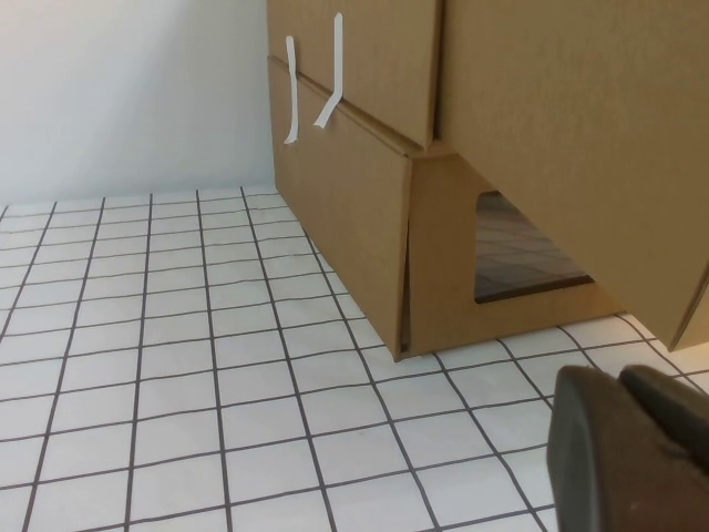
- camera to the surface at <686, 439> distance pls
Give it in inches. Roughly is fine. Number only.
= 3
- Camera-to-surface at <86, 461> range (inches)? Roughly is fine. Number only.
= 14
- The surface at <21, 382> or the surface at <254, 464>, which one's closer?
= surface at <254, 464>
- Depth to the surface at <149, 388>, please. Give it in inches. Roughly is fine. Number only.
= 16
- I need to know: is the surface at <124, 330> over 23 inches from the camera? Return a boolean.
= False
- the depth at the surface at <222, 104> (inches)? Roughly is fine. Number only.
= 26
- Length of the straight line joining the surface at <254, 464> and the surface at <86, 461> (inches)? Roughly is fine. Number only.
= 3
